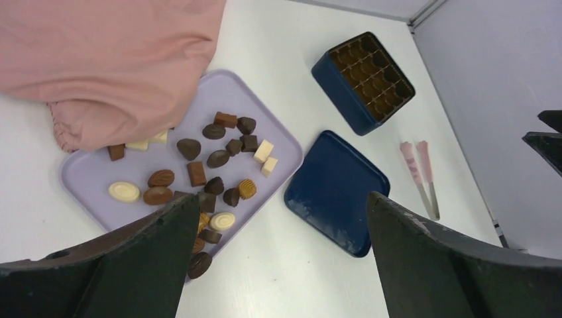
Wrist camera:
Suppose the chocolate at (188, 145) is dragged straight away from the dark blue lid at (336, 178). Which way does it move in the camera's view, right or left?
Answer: Left.
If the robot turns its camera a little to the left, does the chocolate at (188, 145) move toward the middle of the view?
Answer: Yes.
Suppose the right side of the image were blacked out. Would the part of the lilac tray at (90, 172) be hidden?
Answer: No.
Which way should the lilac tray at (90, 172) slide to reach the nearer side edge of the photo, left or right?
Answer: Left.
